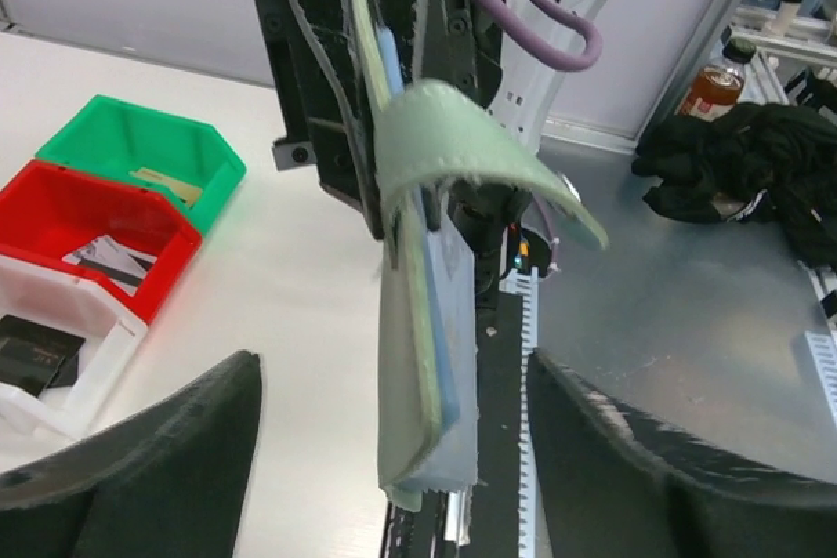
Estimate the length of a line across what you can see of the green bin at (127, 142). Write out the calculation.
Physical size ≈ 18.5 cm
Opposite edges: (74, 118), (232, 191)
Apparent size = √((232 - 74)² + (191 - 118)²) = 174 px
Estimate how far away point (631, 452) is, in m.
0.084
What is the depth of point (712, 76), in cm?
84.8
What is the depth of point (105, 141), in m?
0.693
